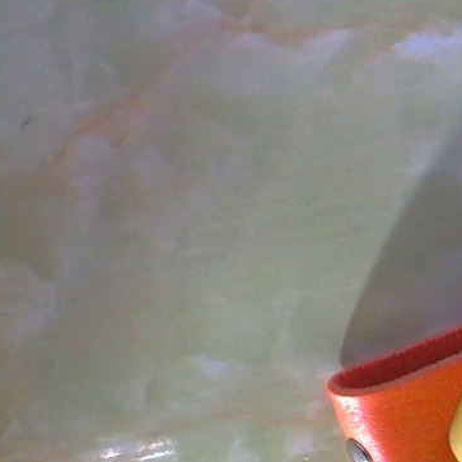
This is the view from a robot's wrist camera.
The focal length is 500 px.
The metal snap stud is located 3 cm from the end effector's fingertips.
